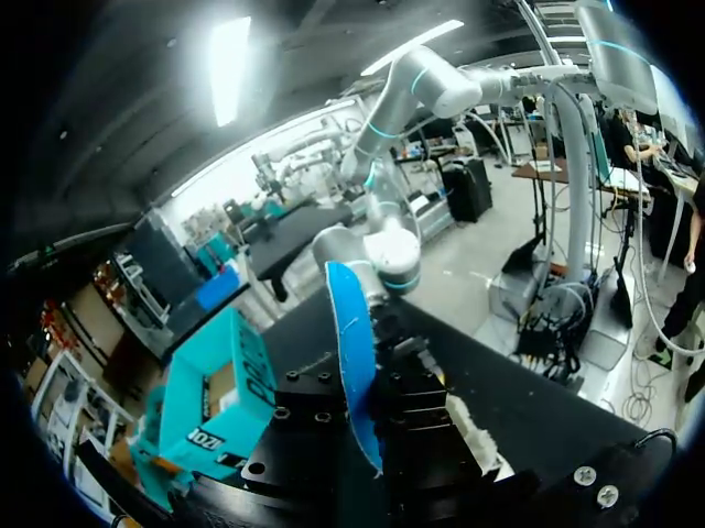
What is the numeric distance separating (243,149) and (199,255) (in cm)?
451.3

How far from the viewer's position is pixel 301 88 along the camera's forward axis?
4346 mm

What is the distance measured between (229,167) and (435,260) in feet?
18.20

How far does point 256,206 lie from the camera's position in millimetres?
1665

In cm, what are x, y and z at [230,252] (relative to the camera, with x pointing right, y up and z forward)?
(-114.0, 17.4, 177.4)

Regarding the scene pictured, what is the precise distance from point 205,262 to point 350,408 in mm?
1975

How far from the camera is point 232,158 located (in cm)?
473.0

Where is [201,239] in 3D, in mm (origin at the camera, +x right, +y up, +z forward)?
(-4195, 866, 4931)

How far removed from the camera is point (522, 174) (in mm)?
915

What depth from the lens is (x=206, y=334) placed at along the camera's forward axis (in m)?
0.59

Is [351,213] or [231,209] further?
[231,209]

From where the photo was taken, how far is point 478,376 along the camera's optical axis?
0.33m

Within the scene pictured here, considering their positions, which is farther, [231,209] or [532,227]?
[231,209]

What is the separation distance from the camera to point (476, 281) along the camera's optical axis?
1501mm

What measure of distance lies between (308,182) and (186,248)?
433.7 centimetres

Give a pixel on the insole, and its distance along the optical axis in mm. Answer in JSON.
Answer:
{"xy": [353, 352], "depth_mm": 97}

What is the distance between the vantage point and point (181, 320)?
1.18 metres

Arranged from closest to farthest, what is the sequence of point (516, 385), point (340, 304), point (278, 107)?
point (340, 304)
point (516, 385)
point (278, 107)
